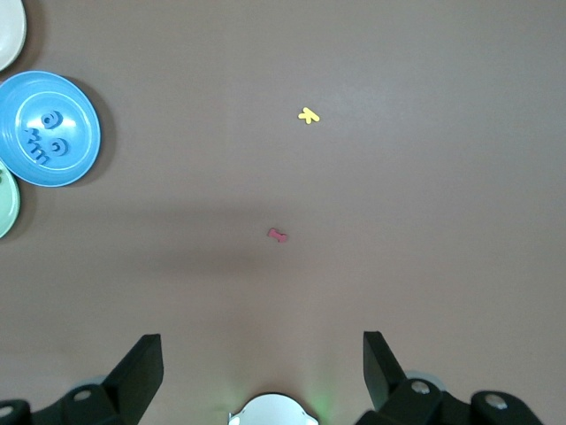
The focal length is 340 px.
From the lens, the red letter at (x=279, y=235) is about 64.9 cm away.
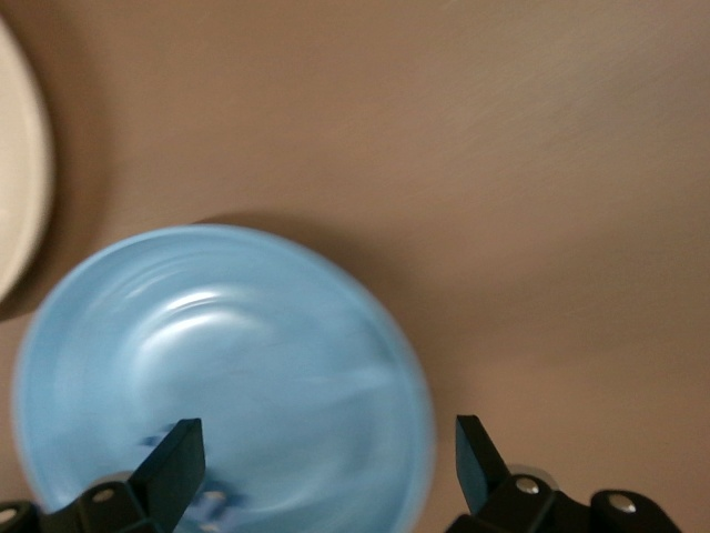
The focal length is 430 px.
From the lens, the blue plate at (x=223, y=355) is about 21.4 cm away.
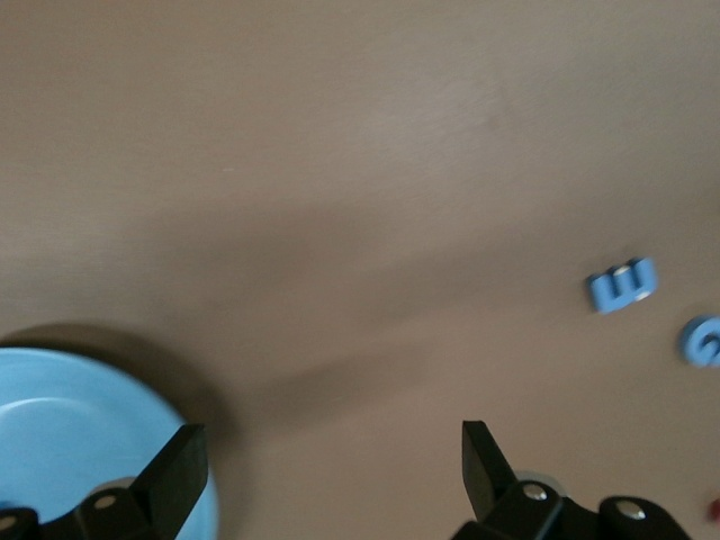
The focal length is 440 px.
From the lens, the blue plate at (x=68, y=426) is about 25.2 cm away.
